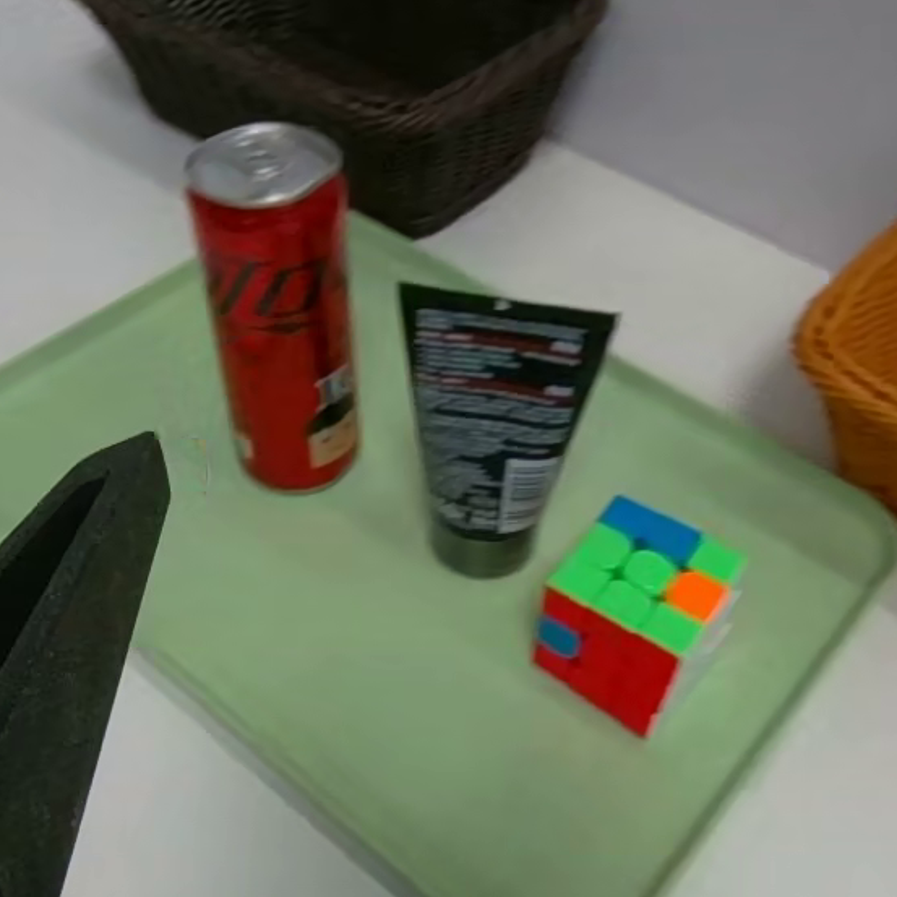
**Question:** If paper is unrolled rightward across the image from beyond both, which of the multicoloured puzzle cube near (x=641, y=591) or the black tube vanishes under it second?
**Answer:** The multicoloured puzzle cube.

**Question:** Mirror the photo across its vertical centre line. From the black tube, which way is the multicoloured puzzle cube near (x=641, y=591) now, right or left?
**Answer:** Left.

